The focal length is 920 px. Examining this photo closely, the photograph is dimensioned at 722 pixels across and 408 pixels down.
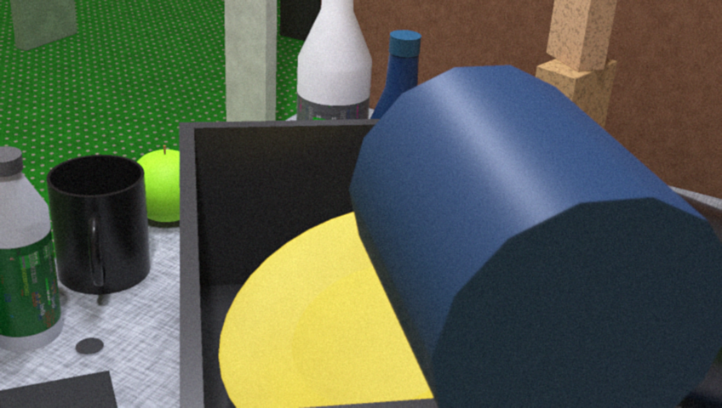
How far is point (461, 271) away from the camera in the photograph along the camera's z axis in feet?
0.850

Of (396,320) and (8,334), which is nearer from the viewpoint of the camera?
(396,320)

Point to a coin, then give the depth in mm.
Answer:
(89, 347), 799 mm

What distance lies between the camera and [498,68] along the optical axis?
0.343m

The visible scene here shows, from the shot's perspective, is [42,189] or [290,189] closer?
[290,189]

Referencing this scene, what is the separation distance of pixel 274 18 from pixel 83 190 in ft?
4.642

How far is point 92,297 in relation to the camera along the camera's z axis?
869mm

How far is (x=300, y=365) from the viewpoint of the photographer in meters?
0.683

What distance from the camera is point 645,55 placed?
1.097 meters

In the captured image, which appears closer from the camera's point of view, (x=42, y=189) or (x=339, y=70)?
(x=339, y=70)

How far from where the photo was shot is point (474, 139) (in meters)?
0.297

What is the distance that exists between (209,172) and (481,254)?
60.3 cm

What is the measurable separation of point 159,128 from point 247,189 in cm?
193.3

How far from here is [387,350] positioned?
67.4cm

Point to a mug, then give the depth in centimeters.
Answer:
(100, 223), 83.7 centimeters

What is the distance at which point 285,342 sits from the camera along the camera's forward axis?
701 mm

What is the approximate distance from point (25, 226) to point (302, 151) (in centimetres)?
24.7

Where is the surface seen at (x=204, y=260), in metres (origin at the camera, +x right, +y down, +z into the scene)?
(-0.149, 0.054, 0.876)

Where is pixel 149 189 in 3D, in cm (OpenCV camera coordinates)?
(-22.0, -1.5, 95.6)
